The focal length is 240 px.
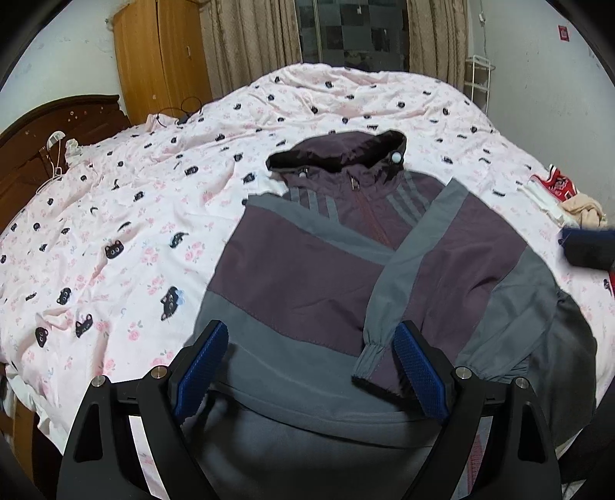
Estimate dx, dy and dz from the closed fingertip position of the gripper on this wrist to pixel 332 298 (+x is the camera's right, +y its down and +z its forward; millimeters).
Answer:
(16, -9, 30)

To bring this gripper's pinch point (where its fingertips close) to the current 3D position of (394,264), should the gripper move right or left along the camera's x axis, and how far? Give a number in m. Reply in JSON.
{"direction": "right", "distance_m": 0.061}

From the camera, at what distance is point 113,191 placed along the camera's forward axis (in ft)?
1.44

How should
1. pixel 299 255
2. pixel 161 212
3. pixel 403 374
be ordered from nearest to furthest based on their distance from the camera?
1. pixel 403 374
2. pixel 299 255
3. pixel 161 212

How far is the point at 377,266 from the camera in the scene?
17.7 centimetres

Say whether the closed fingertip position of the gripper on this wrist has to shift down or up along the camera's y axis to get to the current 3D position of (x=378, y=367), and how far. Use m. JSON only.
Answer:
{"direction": "down", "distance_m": 0.022}

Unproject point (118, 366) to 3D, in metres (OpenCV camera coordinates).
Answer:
(-0.165, 0.091, 0.139)

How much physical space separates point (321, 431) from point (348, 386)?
1.17 inches

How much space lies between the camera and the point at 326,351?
13.5cm

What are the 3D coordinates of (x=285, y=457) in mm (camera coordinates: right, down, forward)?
(-12, 104, 92)

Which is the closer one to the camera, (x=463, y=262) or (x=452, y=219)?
(x=463, y=262)

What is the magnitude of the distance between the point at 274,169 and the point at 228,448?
341 mm

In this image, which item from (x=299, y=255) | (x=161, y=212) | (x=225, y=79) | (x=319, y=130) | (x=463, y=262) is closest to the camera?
(x=463, y=262)

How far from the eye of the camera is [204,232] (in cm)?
26.6

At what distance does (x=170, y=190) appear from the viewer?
1.272 feet

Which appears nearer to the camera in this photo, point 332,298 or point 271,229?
point 332,298

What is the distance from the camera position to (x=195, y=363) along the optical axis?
76mm

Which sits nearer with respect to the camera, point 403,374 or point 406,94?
point 403,374

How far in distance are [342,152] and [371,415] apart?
0.33 m

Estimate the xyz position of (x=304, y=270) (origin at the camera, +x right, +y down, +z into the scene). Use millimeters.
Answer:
(-3, 8, 180)

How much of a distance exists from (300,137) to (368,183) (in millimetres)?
347

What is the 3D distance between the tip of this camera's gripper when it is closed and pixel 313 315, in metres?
0.02

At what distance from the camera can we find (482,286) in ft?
0.46

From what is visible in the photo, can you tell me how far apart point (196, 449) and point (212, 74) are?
7.694ft

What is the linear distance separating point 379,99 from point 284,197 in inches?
26.04

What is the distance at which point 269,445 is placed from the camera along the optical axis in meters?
0.10

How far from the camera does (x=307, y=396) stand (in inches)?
4.35
